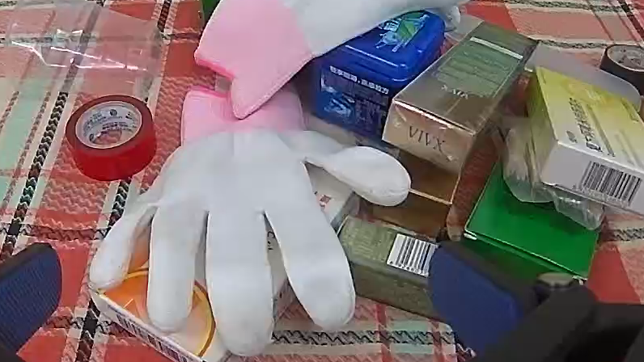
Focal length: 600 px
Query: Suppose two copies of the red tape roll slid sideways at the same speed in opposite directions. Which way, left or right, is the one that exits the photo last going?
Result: right
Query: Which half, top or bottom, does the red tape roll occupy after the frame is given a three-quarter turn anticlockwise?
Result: top
